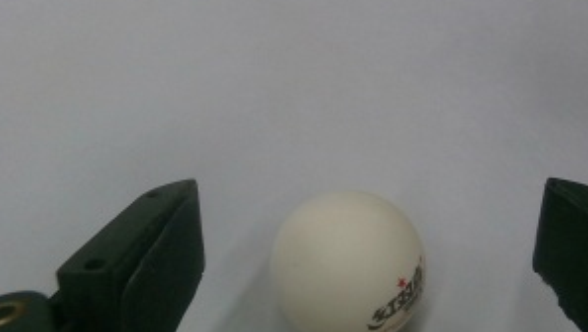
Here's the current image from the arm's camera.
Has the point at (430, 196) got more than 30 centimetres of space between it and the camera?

no

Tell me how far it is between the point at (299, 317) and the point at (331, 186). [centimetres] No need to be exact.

Estimated: 6 centimetres.

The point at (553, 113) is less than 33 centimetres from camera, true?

yes

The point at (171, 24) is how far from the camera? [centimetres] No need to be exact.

About 22 centimetres from the camera.

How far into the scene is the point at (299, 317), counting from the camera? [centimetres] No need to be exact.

That's 10 centimetres.

